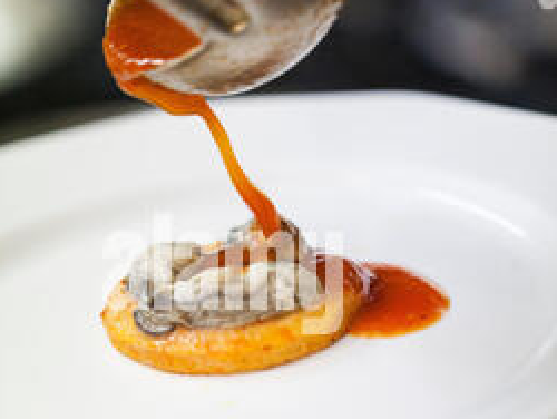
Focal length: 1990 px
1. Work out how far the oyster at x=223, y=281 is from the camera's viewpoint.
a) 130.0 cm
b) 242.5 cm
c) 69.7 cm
c
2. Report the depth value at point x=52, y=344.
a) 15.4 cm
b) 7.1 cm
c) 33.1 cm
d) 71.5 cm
d
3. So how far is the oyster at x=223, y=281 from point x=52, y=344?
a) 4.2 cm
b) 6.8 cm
b
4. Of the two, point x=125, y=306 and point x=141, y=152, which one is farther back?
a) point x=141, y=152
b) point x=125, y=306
a
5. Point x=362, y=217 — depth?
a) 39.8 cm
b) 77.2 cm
b
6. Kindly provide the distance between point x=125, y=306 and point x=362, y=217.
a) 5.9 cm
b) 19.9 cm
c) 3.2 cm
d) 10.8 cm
d
